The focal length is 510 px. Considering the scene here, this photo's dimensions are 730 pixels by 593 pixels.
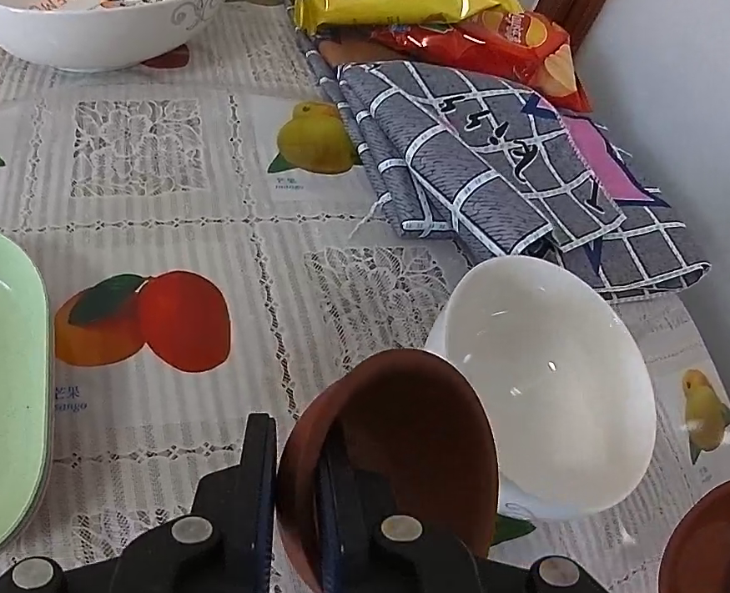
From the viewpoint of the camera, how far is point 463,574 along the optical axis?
0.223 ft

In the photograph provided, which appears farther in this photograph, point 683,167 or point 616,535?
point 683,167

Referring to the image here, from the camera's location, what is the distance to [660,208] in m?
0.367

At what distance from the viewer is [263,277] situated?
0.827 feet

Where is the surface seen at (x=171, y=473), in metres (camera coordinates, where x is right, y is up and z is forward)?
(-0.075, -0.071, 0.185)

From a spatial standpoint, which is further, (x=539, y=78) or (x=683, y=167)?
(x=683, y=167)

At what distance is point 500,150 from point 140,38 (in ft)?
0.812

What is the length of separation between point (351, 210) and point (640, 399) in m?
0.191

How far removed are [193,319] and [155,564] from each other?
17.1cm

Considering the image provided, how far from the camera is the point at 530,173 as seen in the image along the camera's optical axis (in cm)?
34.2

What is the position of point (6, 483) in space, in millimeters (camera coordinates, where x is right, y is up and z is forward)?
(-130, -70, 146)

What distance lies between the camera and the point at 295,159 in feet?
1.020

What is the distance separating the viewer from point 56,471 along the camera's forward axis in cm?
16.7

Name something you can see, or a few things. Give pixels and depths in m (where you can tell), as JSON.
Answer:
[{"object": "small brown bowl", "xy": [409, 446], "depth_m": 0.141}, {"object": "folded grey checked cloth", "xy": [500, 171]}, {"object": "plain white bowl", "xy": [551, 379], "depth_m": 0.254}]

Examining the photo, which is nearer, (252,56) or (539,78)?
(252,56)

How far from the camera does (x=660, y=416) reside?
0.998ft

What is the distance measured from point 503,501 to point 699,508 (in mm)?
81

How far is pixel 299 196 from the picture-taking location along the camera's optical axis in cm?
29.1
